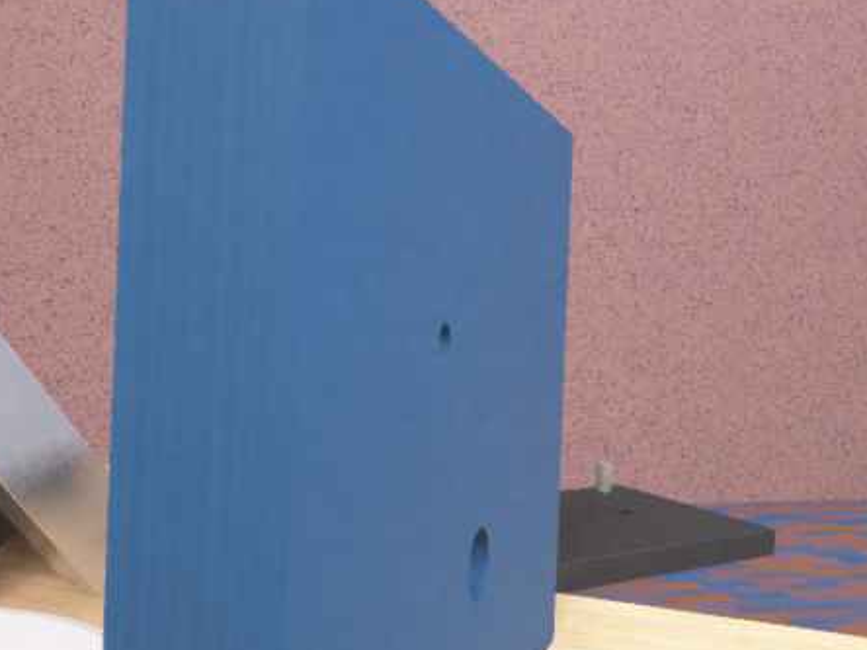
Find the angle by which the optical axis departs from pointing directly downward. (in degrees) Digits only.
88
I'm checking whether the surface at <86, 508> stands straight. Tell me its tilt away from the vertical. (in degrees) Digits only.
0
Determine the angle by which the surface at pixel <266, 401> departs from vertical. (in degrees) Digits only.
0
